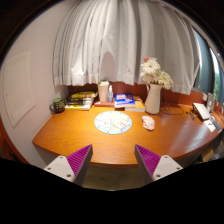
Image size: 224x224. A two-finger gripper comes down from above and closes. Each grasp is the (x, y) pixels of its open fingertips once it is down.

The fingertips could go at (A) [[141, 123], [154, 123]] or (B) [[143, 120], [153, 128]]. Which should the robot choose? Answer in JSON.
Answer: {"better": "A", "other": "too_narrow"}

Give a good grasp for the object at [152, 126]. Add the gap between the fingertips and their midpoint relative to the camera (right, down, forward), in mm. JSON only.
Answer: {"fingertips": [[141, 123], [154, 124]], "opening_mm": 85, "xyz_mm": [212, 73, 482]}

